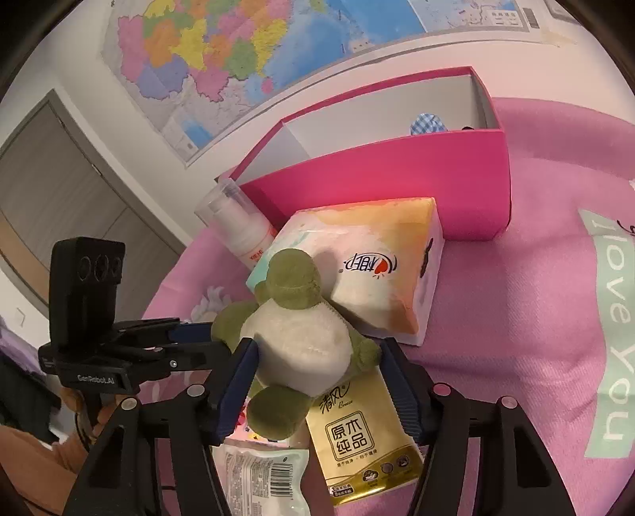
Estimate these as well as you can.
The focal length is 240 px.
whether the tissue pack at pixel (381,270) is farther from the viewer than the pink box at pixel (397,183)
no
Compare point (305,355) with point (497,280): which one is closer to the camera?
point (305,355)
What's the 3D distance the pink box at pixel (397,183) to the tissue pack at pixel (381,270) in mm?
67 millimeters
